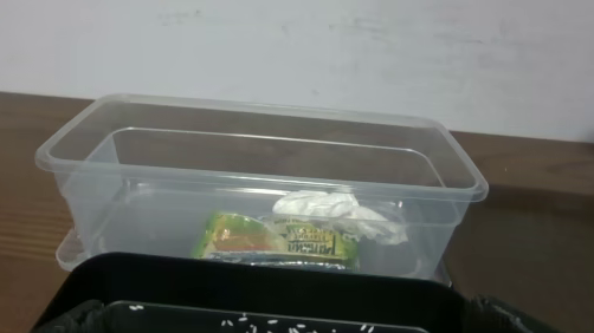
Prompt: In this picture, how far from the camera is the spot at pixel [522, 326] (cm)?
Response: Estimated at 7.5 centimeters.

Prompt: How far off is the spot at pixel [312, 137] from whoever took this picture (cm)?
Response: 38.4 centimeters or so.

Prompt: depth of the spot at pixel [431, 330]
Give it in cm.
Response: That's 27.9 centimeters.

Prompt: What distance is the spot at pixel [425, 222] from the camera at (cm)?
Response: Estimated at 27.6 centimeters.

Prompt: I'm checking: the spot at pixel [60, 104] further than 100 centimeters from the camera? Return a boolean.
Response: false

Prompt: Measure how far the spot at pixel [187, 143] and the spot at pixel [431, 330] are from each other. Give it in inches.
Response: Close to 10.9 inches.

